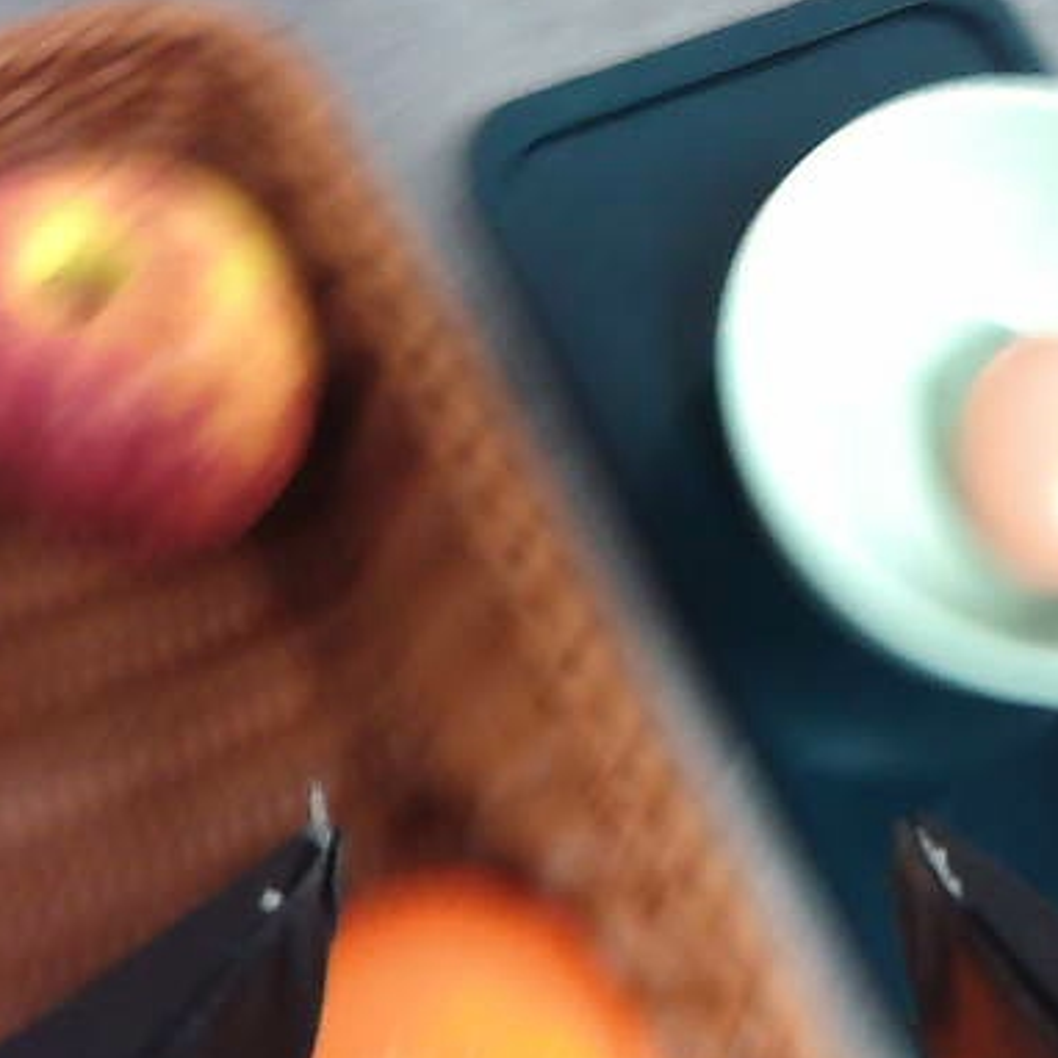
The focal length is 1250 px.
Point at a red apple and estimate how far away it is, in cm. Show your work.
Position in the image: (106, 350)
Edges: (56, 522), (154, 159)
Size in the image = sqrt((154 - 56)^2 + (522 - 159)^2) = 376 px
Real size: about 7.0 cm
Depth = focal length * real size / size in the image = 1250 * 7.0 / 376 = 23.3 cm
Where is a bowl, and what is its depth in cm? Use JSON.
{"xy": [973, 214], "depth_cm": 30.2}
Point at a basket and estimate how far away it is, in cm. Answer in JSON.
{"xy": [56, 738], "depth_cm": 26.3}
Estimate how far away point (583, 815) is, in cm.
23.2
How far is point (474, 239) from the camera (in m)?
0.319
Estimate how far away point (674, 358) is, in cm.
31.5
